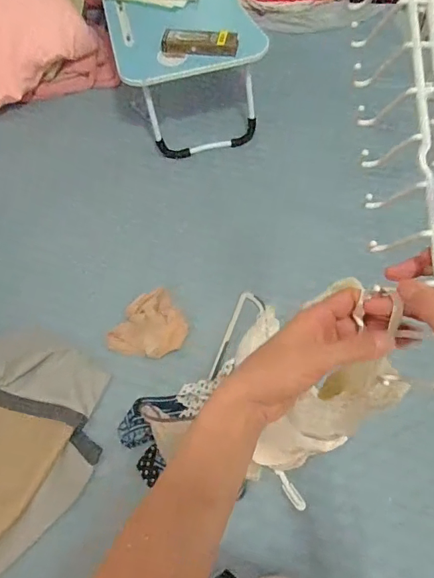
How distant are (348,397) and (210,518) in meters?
0.20

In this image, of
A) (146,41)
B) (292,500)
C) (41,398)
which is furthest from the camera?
(146,41)

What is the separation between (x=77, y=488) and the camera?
0.84 metres

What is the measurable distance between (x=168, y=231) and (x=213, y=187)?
18.6cm

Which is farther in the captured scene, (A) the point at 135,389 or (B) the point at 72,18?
(B) the point at 72,18

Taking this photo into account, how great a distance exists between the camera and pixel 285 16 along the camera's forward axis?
148.8 centimetres

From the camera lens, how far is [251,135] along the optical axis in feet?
4.20

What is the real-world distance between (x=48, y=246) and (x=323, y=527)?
99.2 centimetres

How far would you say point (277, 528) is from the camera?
81.2cm

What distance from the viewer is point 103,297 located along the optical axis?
1.29 metres

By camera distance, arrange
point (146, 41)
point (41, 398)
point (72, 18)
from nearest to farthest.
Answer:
point (41, 398) → point (146, 41) → point (72, 18)

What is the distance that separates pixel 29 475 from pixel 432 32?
945 millimetres

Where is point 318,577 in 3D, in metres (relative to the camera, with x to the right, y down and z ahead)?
(0.175, 0.499, 0.766)

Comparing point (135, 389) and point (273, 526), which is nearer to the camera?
point (273, 526)

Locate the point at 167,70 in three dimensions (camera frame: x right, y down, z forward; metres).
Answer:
(-0.125, -0.552, 1.120)

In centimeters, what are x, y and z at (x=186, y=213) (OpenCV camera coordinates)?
(-9.1, -22.6, 133.1)

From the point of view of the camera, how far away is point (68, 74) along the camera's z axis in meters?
1.41

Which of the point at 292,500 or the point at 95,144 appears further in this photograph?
the point at 95,144

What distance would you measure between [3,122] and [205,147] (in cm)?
64.6

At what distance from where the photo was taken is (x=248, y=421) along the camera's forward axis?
1.044 ft

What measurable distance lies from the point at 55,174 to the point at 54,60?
36.2cm

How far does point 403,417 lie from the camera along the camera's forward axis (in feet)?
2.62

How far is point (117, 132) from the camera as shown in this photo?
52.77 inches
